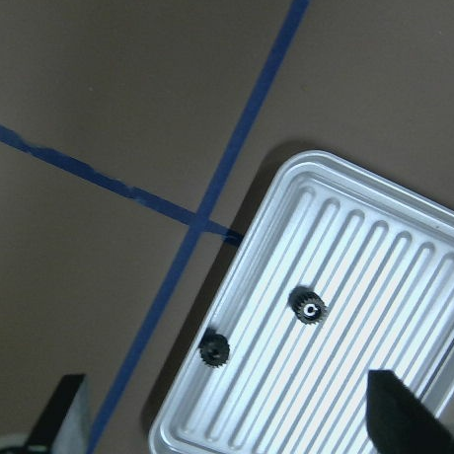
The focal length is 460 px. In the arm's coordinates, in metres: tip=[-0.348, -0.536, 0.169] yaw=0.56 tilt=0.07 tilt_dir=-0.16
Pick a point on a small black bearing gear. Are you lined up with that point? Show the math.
Small black bearing gear: at (213, 345)
Where the gripper would land: (196, 267)
Gap right in the image ≈ 0.011 m
Gap up in the image ≈ -0.055 m
Image right, in the arm's axes = (cos(yaw), sin(yaw)) = (cos(0.56), sin(0.56)) = (0.847, 0.531)
Image up, in the arm's axes = (-sin(yaw), cos(yaw)) = (-0.531, 0.847)
Move = gap right * image right + gap up * image up = 0.011 * (0.847, 0.531) + (-0.055) * (-0.531, 0.847) = (0.039, -0.041) m
New position = tip + move = (-0.348, -0.536) + (0.039, -0.041) = (-0.309, -0.577) m
Distance to move = sqrt(0.039^2 + (-0.041)^2) = 0.057 m
Lined up (within 0.02 m)? 0.057 >= 0.02, so no
